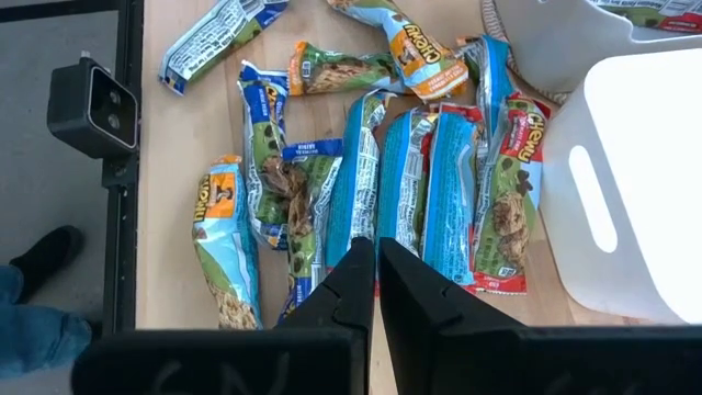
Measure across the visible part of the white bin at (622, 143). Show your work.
Physical span: about 13.6 cm
Opposite edges: (621, 57), (621, 314)
Span in the image = 314 - 57 = 257 px
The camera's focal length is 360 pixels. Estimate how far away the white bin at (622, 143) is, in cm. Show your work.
Depth = focal length * physical span / span in the image = 360 * 13.6 / 257 = 19.1 cm
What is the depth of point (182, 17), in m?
0.292
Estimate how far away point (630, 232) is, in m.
0.163
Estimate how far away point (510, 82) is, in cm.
25.3
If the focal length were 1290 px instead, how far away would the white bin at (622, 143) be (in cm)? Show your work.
Depth = focal length * physical span / span in the image = 1290 * 13.6 / 257 = 68.3 cm
